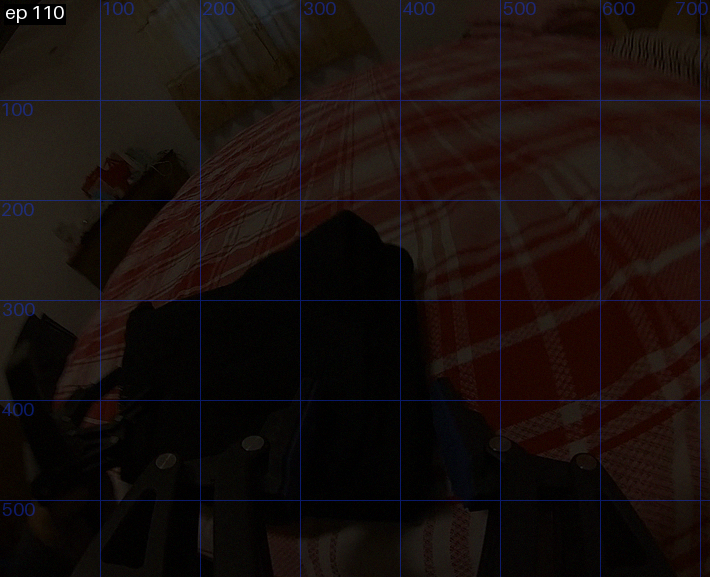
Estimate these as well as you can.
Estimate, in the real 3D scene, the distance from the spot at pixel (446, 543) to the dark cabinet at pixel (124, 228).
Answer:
~86.4 in
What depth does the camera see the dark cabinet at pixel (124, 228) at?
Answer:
~60.6 in
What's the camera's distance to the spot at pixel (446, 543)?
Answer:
~2.9 in
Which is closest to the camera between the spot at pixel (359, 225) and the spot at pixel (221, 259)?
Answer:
the spot at pixel (359, 225)
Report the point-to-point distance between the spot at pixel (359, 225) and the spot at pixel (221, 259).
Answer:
~9.1 in
